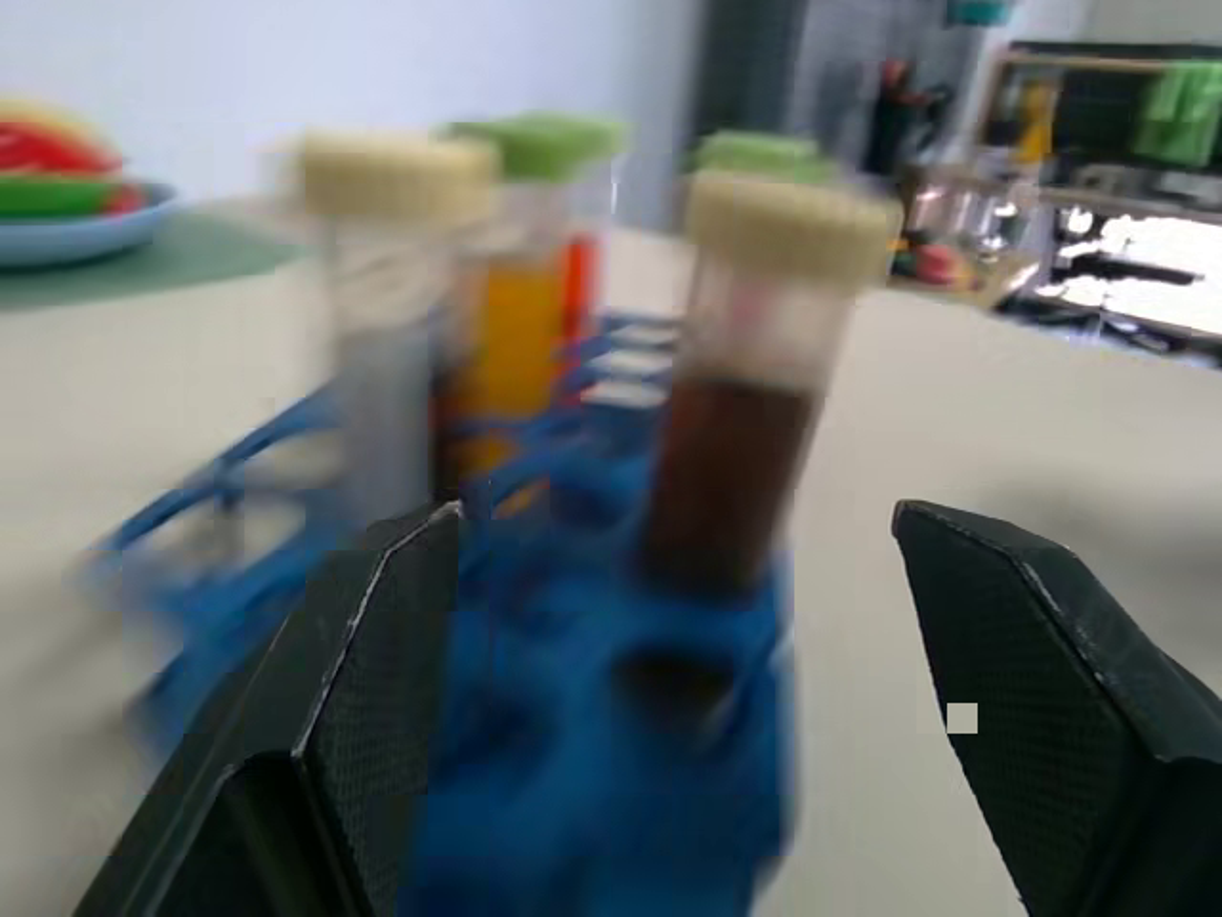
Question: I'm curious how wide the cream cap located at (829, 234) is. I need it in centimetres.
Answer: around 1.5 centimetres

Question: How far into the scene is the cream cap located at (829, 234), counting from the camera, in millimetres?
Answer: around 125 millimetres

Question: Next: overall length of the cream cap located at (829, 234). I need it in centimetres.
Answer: around 3.6 centimetres

